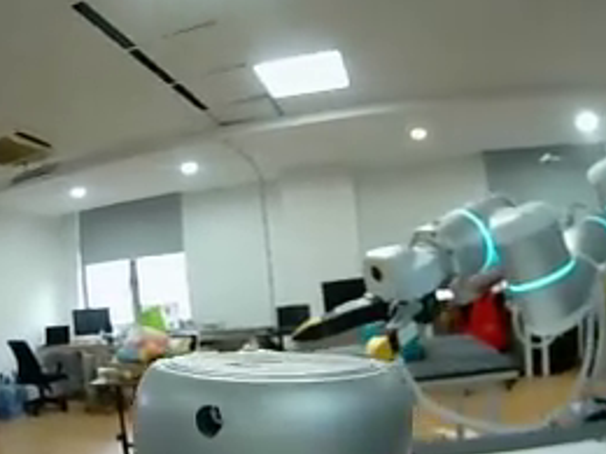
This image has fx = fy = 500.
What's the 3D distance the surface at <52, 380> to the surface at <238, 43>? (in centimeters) It's about 413.5 centimeters.
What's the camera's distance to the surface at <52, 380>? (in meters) Somewhere near 4.774 meters.
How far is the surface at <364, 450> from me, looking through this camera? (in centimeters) The surface at <364, 450> sits about 7.1 centimeters away.
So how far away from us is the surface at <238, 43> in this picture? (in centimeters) It's about 293.1 centimeters away.
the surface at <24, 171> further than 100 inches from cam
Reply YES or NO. YES
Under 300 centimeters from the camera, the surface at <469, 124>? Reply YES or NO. NO
